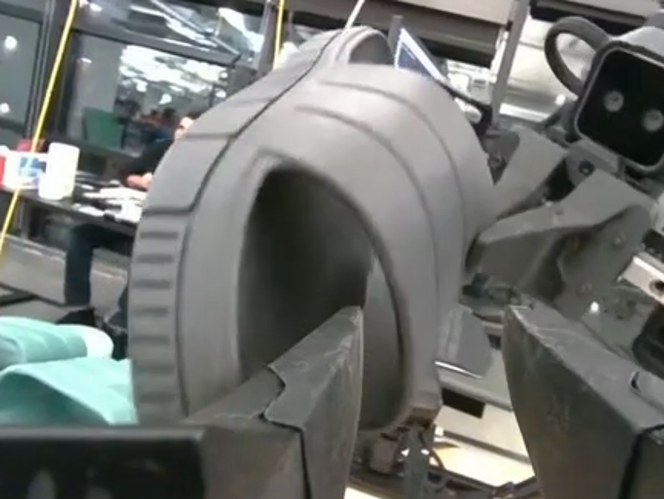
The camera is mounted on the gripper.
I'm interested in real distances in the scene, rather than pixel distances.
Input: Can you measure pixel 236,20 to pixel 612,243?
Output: 387 centimetres
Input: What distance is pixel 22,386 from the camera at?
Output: 36 centimetres
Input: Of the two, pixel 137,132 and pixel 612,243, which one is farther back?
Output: pixel 137,132
